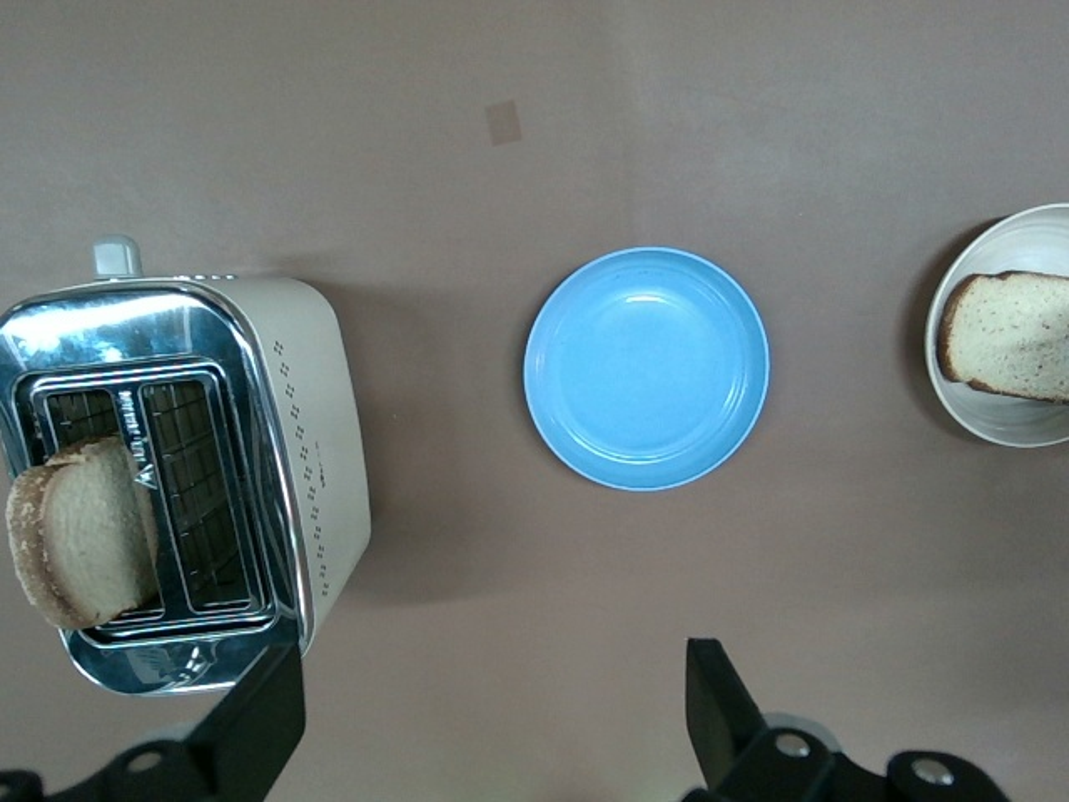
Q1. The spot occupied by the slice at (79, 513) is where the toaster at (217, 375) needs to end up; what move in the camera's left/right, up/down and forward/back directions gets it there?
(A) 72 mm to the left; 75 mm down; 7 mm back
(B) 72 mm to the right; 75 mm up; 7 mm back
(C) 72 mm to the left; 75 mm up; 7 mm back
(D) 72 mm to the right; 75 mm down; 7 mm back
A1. A

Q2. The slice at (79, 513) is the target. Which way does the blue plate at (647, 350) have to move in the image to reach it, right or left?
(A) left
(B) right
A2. A

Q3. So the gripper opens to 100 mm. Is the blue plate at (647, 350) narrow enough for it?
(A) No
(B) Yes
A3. A

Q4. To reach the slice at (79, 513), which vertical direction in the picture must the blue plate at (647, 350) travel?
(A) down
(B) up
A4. A

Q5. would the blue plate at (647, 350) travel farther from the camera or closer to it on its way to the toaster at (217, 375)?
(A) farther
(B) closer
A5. B

